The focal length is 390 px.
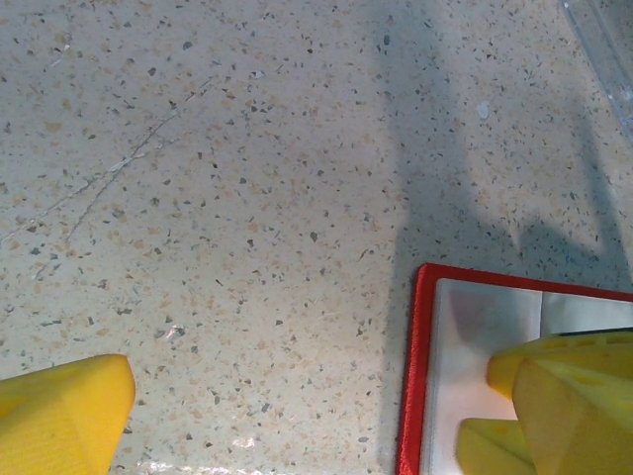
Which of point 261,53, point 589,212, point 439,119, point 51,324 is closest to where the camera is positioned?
point 51,324

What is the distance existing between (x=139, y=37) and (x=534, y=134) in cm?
20.4

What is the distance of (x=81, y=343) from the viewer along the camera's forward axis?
14.1cm

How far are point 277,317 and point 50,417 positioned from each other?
0.330ft

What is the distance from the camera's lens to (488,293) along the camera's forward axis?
186mm

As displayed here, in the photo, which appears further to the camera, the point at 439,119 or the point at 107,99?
the point at 439,119

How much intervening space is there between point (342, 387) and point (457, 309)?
6.4cm

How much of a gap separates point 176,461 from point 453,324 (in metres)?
0.130

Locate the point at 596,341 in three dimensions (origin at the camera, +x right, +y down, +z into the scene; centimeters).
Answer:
(11.9, 4.4, 16.2)

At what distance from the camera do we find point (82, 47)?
0.490ft

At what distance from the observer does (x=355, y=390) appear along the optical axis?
0.560 feet

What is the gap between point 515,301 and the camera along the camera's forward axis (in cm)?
19.1

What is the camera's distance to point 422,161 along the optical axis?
190 mm

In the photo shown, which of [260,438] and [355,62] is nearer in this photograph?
[260,438]

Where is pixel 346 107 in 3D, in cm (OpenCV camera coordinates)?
(1.4, -6.1, 18.1)

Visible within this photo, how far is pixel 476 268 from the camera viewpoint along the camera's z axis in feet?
0.639

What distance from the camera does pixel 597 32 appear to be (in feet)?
0.767
